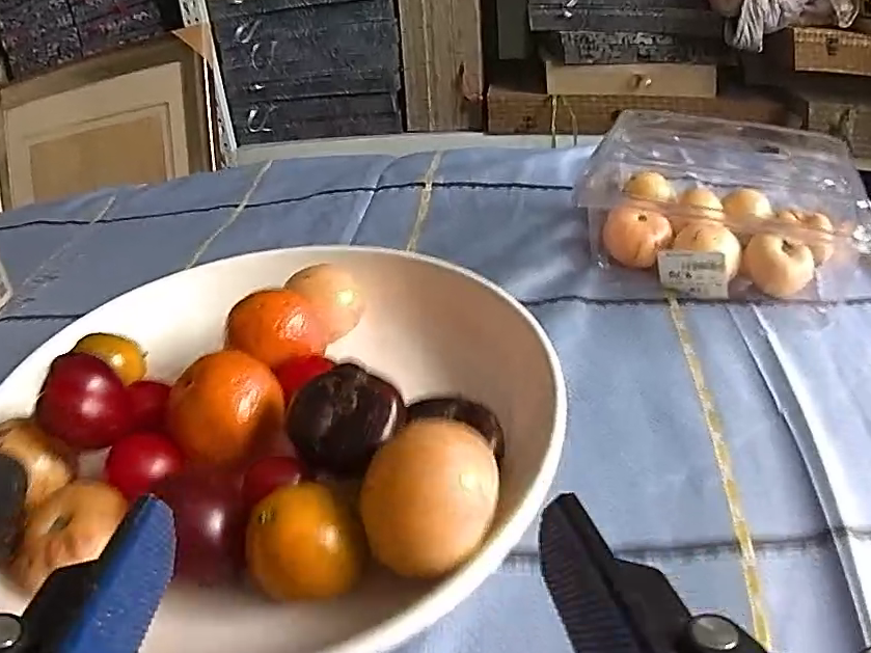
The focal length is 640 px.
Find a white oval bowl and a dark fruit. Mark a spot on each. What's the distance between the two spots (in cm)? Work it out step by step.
White oval bowl: pixel (442, 332), depth ≈ 29.8 cm
Dark fruit: pixel (344, 412), depth ≈ 21.3 cm
Difference across the image ≈ 5.3 cm
Depth difference = 29.8 − 21.3 = 8.5 cm
Straight-line distance = √(difference across the image² + depth difference²) = √(5.3² + 8.5²) = 10.0 cm
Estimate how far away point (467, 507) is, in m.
0.173
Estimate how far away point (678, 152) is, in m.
0.342
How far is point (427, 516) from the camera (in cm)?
17.2
